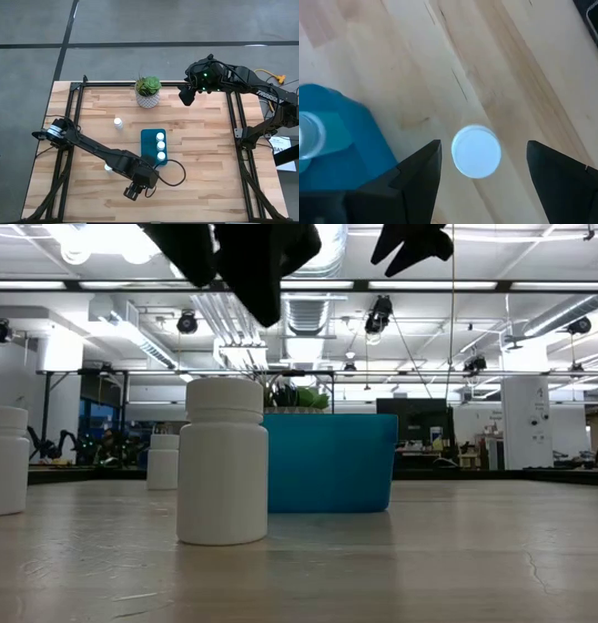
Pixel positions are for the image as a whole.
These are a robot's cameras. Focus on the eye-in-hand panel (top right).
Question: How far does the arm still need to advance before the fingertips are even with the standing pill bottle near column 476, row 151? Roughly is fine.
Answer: Roughly 3 centimetres.

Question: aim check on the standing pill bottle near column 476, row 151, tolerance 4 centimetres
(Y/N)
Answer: Y.

